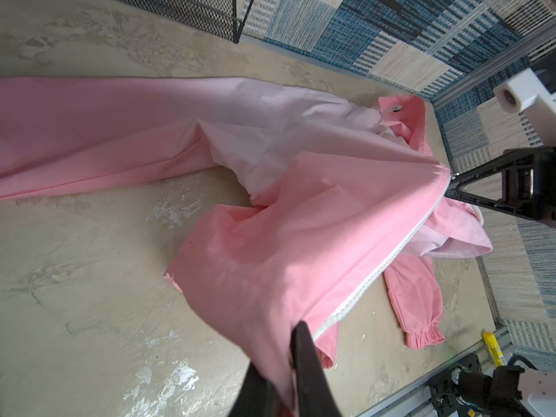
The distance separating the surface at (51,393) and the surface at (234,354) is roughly two hundred two millimetres.
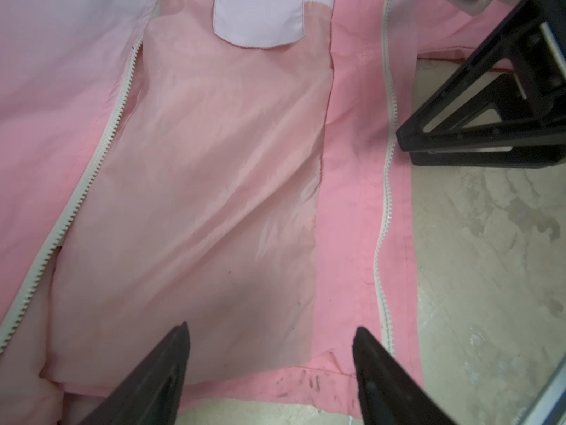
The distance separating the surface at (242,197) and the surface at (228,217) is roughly eighteen millimetres.
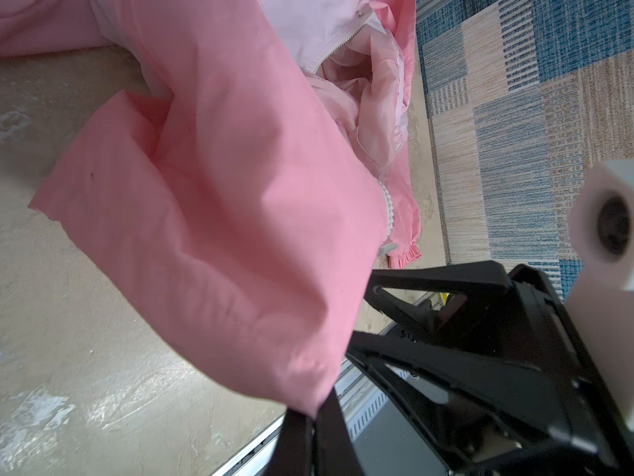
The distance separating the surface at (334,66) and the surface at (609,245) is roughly four hundred fifty-nine millimetres.
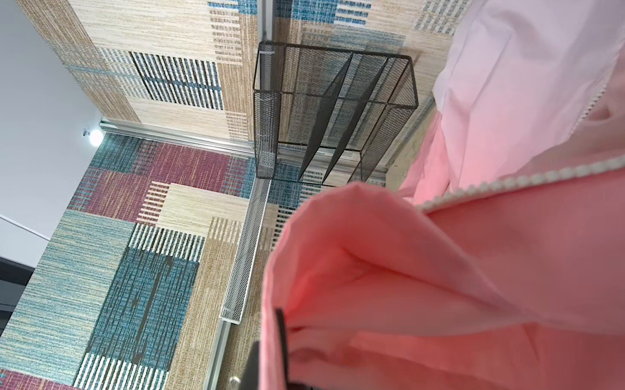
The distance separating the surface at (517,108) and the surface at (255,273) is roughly six hundred forty-four millimetres.
